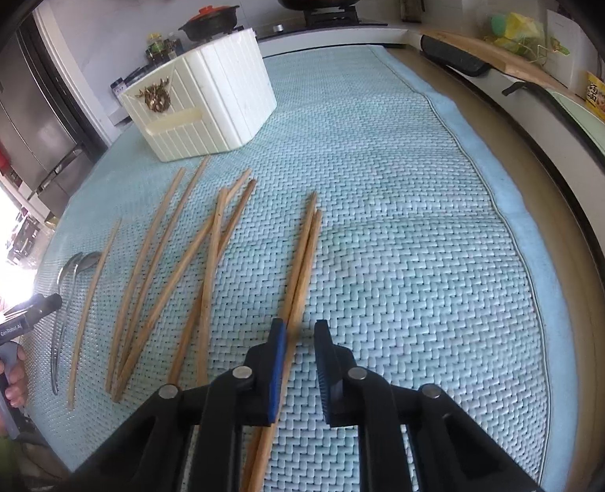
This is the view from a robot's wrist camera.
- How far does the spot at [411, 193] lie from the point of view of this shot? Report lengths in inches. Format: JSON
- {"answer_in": 6.7}
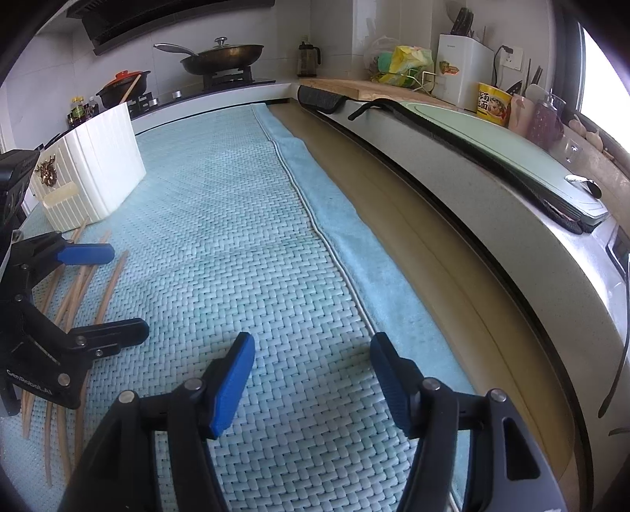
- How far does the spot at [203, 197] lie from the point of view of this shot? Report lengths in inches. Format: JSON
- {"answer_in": 9.0}
